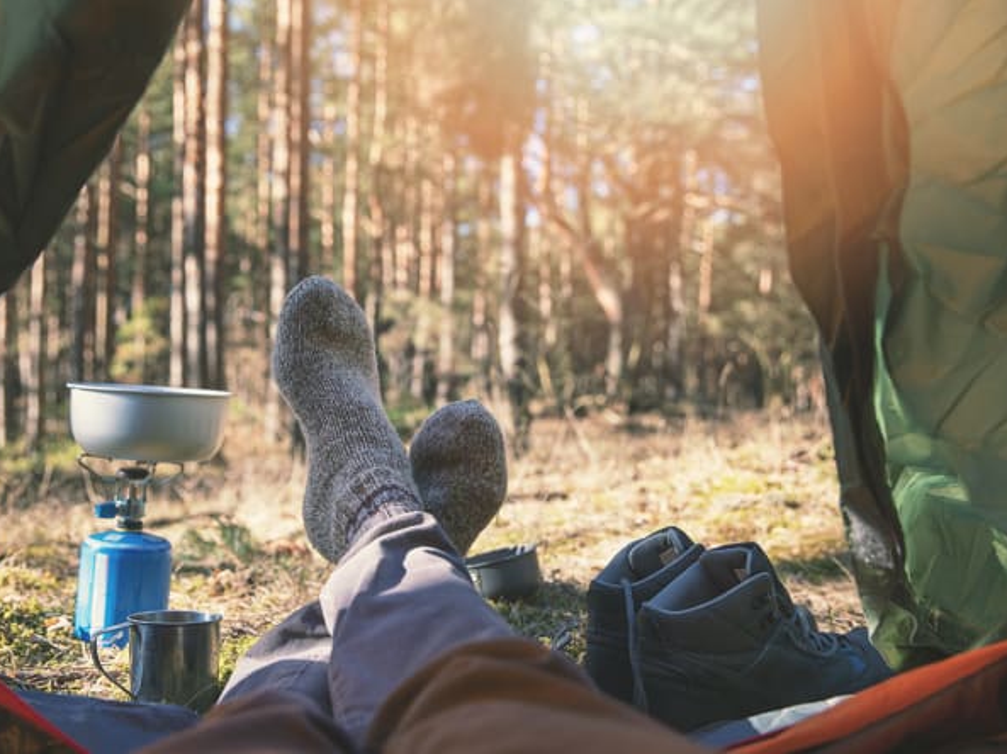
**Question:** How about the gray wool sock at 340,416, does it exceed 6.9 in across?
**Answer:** no

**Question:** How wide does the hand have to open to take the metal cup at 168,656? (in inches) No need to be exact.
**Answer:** 3 in

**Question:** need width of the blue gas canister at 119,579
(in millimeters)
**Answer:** 107 mm

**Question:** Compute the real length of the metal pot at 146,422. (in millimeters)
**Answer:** 160 mm

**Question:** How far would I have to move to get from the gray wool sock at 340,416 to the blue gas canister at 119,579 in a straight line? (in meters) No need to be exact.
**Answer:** 0.30 m

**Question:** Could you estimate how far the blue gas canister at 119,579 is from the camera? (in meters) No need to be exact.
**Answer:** 1.40 m

